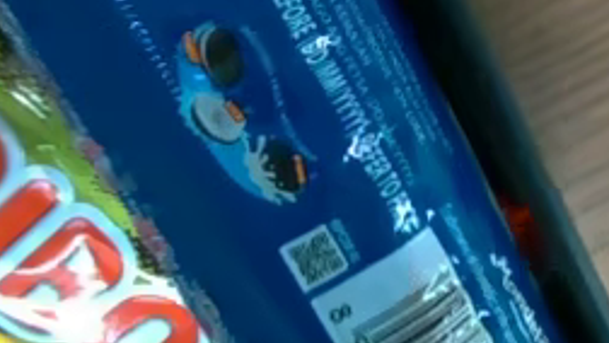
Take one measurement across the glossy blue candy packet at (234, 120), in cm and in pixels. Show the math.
Physical size ≈ 3.7 cm
Edges: (129, 190), (397, 14)
Size in pixels = √((397 − 129)² + (190 − 14)²) = 321 px
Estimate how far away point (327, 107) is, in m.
0.089
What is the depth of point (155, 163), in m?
0.088
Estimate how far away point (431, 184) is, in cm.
9.5
